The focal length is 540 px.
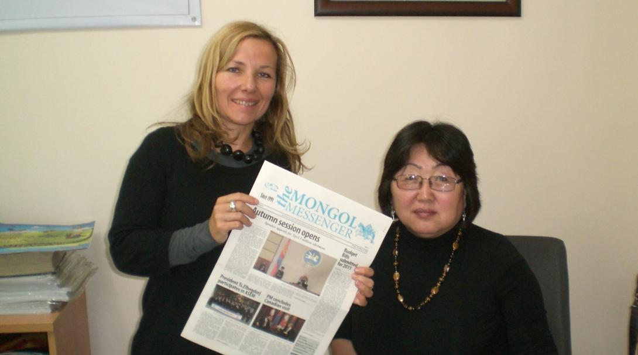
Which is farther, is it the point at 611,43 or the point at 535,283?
the point at 611,43

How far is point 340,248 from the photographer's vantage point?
117 cm

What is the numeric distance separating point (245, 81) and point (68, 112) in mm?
909

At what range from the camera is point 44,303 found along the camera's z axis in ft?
5.00

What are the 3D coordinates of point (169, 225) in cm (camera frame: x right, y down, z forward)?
(-34, 11, 123)

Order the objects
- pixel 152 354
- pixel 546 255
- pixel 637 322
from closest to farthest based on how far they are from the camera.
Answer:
pixel 152 354 → pixel 546 255 → pixel 637 322

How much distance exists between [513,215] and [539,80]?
0.51 meters

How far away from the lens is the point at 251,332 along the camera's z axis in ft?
3.91

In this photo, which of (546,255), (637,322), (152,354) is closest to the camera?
(152,354)

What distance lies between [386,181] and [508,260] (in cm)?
34

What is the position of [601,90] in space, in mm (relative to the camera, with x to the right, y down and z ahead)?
(1064, -327, 2021)

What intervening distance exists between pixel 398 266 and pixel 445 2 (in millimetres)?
1038

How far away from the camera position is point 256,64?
1.28m

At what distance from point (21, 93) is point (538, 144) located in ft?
6.10

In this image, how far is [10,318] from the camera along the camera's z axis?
1.48 m

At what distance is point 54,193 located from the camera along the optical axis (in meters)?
1.88

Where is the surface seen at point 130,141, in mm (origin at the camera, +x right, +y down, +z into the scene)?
(-663, -127, 1890)

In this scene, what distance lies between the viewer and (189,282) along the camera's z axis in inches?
48.1

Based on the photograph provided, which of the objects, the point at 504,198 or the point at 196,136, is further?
the point at 504,198

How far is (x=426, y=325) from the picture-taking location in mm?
1260

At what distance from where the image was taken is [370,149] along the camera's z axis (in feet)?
6.46

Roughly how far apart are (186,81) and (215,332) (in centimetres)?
100
